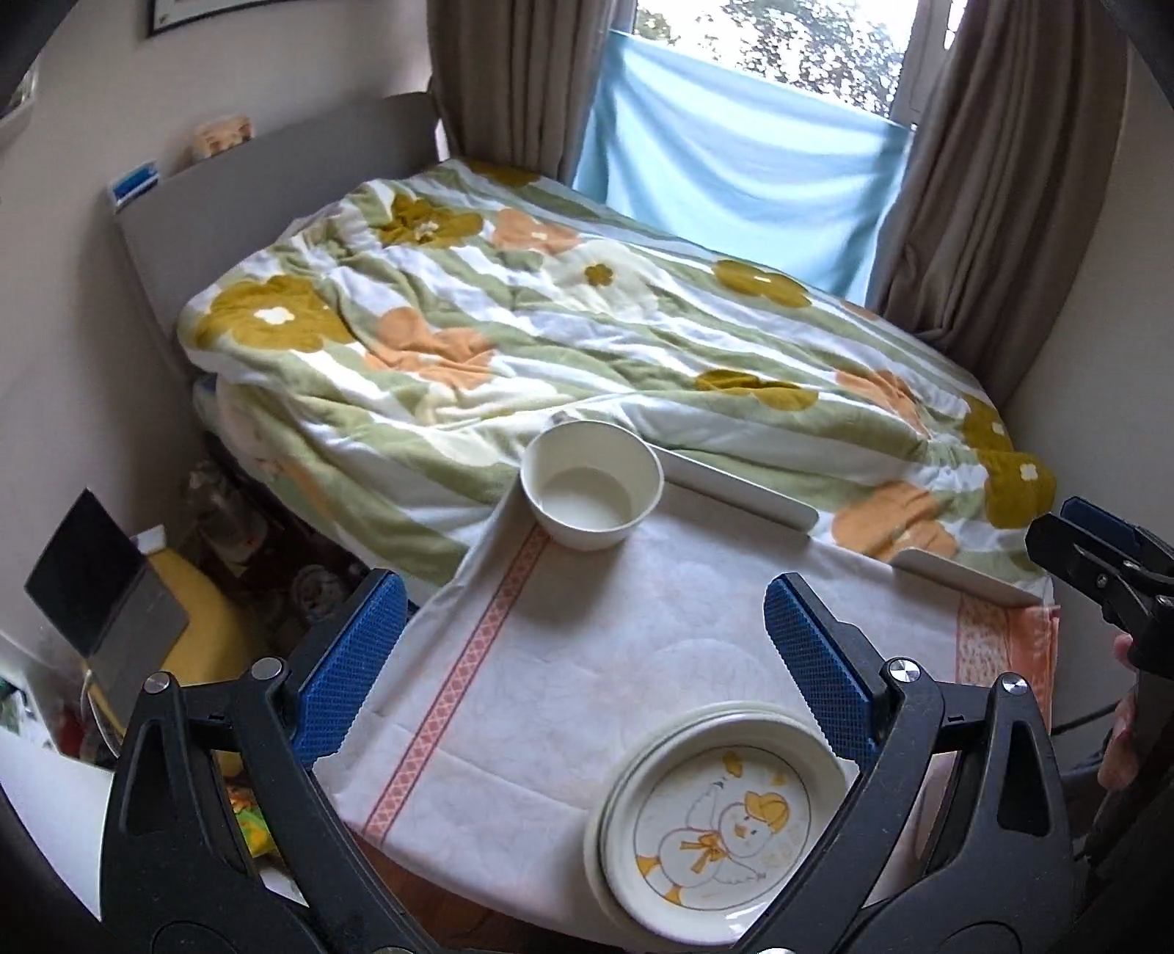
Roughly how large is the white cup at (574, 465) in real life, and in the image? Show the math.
True size ≈ 11.7 cm
Opposite edges: (541, 432), (635, 526)
Apparent size = √((635 - 541)² + (526 - 432)²) = 133 px
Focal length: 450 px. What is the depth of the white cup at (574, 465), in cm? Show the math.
Distance = focal length · true size / apparent size = 450 · 11.7 / 133 = 39.6 cm
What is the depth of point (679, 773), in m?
0.248
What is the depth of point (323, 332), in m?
0.709
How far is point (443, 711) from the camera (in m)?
0.280
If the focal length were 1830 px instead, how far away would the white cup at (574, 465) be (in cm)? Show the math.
Distance = focal length · true size / apparent size = 1830 · 11.7 / 133 = 161.0 cm
